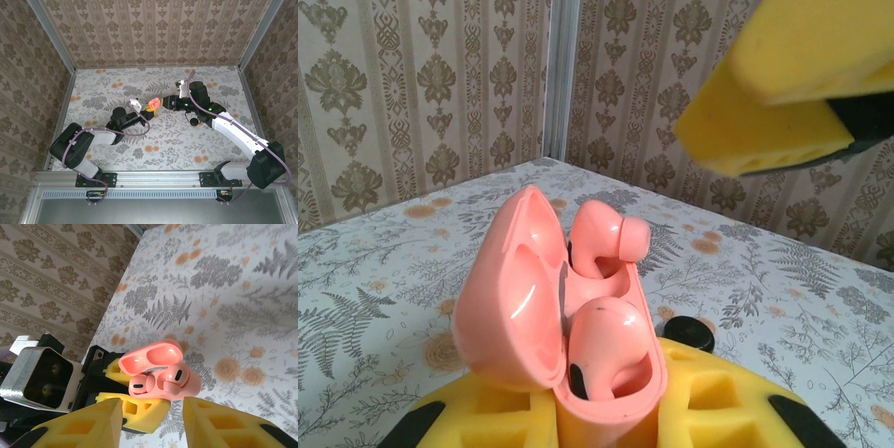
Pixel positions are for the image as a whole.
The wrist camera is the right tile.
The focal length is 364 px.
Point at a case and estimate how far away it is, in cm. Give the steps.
Location: (608, 408)
Opposite edges: (476, 260), (659, 402)
Apparent size = sqrt((659 - 476)^2 + (402 - 260)^2) = 232 px
Actual size: about 4.1 cm
Distance = focal length * actual size / apparent size = 364 * 4.1 / 232 = 6.4 cm
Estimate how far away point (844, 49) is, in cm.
6.6
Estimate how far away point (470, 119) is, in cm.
63.1
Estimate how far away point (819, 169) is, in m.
0.591
